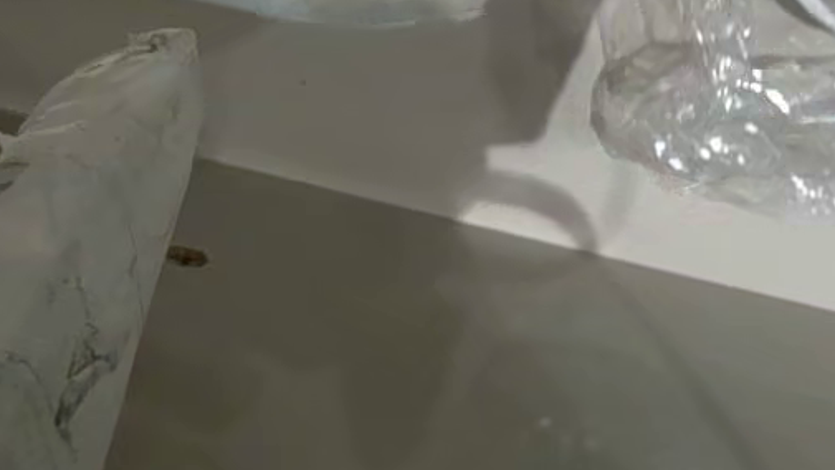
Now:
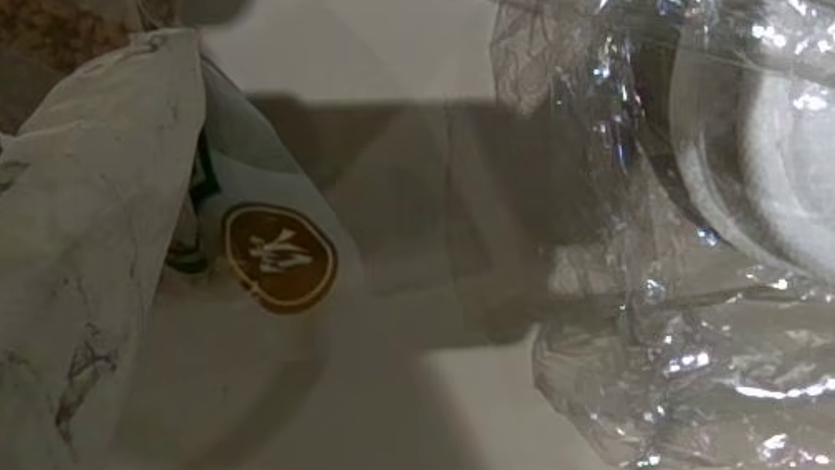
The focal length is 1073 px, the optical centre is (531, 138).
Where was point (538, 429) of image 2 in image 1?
[587, 168]
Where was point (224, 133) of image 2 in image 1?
out of view
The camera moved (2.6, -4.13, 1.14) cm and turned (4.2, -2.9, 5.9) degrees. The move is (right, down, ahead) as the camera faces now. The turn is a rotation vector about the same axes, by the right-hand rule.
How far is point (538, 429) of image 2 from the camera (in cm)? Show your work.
Match in image 1: (587, 168)
Lens distortion: small
Corrected for the turn = (587, 168) rotated by (-4.2, 2.9, -5.9) degrees = (649, 238)
Shift in y = 238 - 429 = -191 px
Pixels from centre = 238 - 138 = 100 px
Depth = (focal length * move down - pixels from centre * move ahead) / shift = (1073 * (-4.13) - 100 * 1.14) / (-191) = (-4431.49 - 114) / (-191) = -4545.49 / (-191) = 23.8 cm
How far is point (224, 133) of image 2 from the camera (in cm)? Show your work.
Match in image 1: out of view, so can't triangulate
Estimated depth: about 17.9 cm
